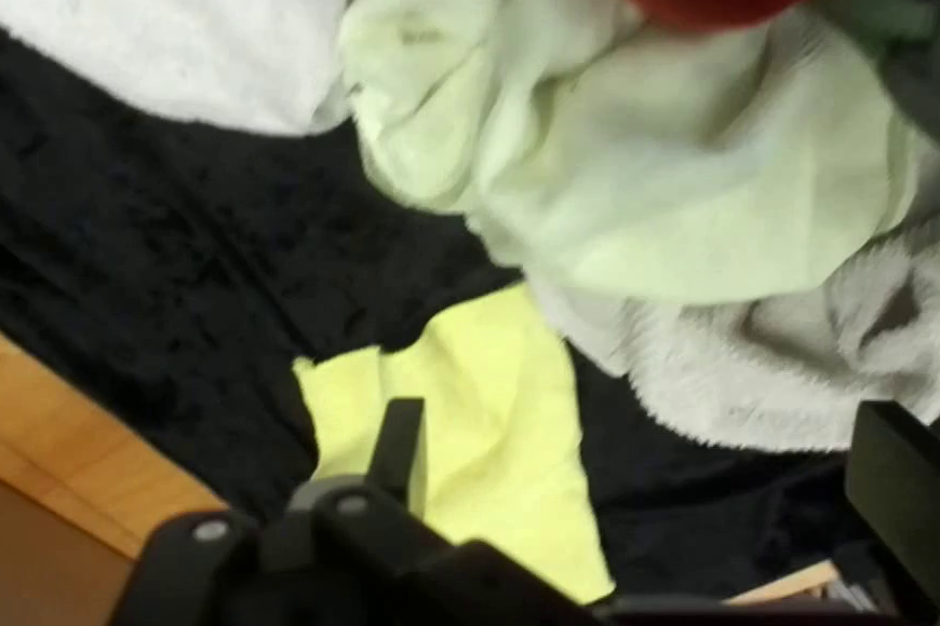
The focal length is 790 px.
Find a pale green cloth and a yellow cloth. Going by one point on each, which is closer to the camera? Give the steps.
Pale green cloth: pixel (668, 165), depth ~ 24.7 cm
Yellow cloth: pixel (485, 365), depth ~ 38.8 cm
Compare the depths: 24.7 < 38.8
Closer to the camera: pale green cloth
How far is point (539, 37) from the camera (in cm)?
23.3
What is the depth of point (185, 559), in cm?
10.1
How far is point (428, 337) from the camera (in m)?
0.384
